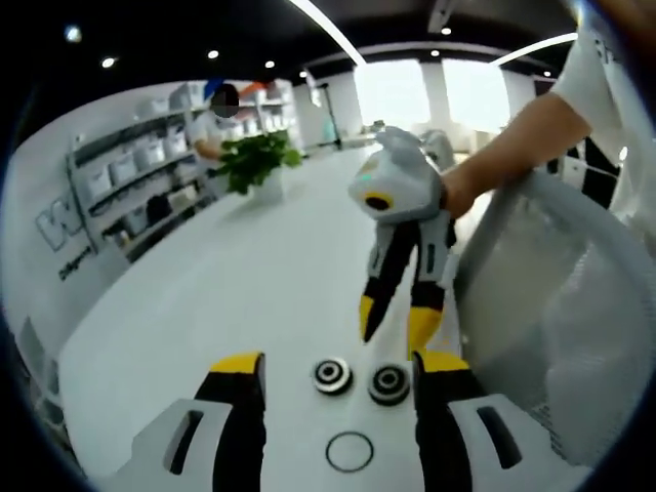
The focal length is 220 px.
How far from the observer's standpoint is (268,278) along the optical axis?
40.0 centimetres

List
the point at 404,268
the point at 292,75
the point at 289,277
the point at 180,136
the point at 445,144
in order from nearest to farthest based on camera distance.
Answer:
the point at 404,268, the point at 289,277, the point at 445,144, the point at 180,136, the point at 292,75

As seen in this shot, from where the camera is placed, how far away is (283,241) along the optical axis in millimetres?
517

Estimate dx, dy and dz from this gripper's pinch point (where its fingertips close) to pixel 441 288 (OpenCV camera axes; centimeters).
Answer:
(8.6, -2.8, 5.0)

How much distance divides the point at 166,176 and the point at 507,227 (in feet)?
10.142

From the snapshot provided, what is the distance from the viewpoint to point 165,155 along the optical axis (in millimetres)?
1577

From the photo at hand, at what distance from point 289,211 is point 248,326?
1.507 ft

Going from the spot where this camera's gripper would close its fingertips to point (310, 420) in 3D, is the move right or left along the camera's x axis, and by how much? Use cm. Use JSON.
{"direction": "left", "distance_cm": 2.8}

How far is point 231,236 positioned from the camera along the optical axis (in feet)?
2.075

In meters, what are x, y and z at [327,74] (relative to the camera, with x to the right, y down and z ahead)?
(-0.155, -4.158, 3.852)

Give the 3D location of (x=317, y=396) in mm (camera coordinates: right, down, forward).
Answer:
(-18, 154, 196)

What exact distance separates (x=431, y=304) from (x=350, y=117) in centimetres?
521.0

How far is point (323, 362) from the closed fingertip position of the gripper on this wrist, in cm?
11.4

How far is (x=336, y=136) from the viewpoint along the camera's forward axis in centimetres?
194.6

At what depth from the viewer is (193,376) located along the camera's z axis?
8.93 inches

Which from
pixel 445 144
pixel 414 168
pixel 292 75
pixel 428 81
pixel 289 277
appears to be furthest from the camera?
pixel 292 75

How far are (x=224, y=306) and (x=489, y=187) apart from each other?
0.457 m

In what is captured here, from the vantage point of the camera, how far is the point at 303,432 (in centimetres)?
16.1

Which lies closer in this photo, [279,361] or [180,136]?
[279,361]

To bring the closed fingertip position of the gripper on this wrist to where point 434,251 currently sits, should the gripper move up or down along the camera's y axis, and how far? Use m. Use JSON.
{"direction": "up", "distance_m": 0.059}

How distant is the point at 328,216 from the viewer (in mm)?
587

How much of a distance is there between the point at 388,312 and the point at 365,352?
0.220 feet

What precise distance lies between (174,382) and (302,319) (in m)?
0.233

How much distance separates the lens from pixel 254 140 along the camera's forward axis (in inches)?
28.32

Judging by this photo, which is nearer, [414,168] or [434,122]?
[414,168]

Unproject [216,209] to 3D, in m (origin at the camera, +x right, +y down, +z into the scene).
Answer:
(-0.614, -0.222, 1.010)
